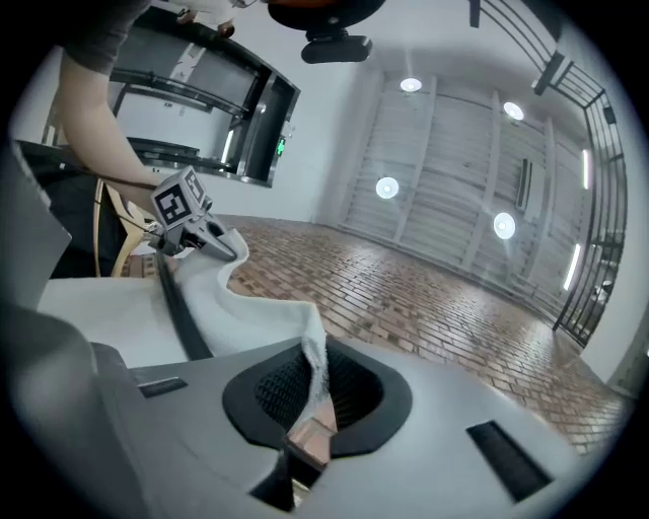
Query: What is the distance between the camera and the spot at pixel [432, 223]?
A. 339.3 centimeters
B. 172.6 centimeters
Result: A. 339.3 centimeters
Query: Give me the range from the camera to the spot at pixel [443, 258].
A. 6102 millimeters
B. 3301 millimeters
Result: B. 3301 millimeters
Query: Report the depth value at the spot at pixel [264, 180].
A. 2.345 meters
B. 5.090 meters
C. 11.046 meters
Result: A. 2.345 meters
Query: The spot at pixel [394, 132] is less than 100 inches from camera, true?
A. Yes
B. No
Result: B. No
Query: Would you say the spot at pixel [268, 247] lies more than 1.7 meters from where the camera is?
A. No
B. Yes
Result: A. No
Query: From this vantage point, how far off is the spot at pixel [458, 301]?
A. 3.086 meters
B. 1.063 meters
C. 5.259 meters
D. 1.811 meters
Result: B. 1.063 meters
